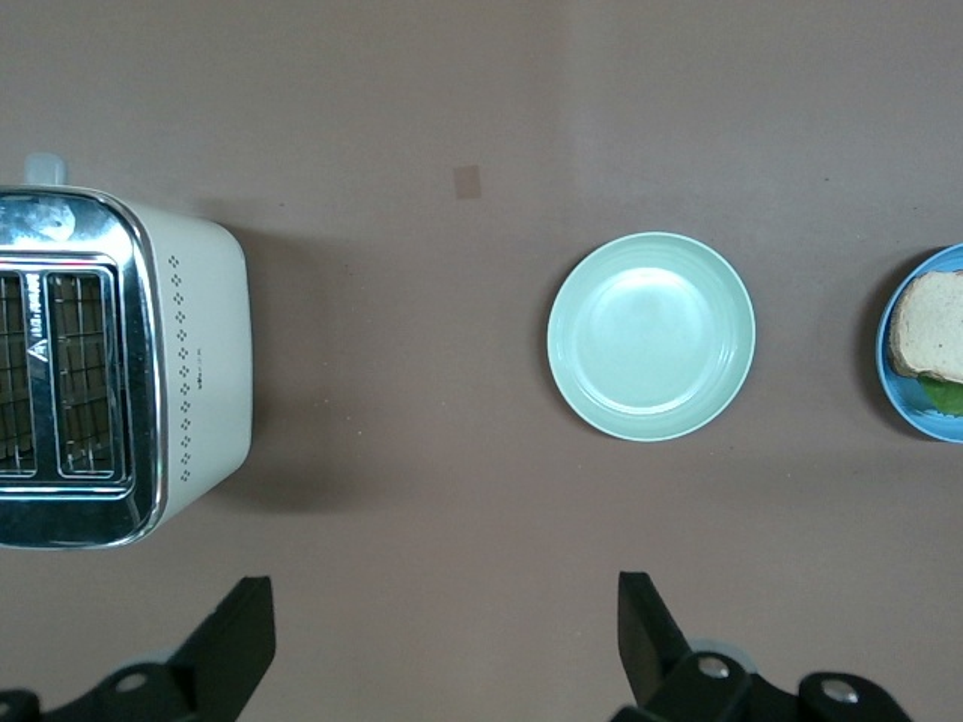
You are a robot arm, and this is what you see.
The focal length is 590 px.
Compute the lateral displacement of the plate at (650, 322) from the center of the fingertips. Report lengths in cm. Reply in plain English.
To be in line with the plate at (650, 322), the fingertips should slide 16.9 cm to the right.
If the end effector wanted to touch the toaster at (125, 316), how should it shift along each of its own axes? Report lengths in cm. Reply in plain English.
In the end effector's own frame, reaching the toaster at (125, 316) takes a move of 22.8 cm to the left, 7.6 cm up and 22.5 cm forward.
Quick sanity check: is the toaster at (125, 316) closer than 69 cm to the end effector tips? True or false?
True.
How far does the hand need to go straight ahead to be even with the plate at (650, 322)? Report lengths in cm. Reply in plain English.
Depth-wise, along the approach, the plate at (650, 322) lies in front of the fingers by 41.0 cm.
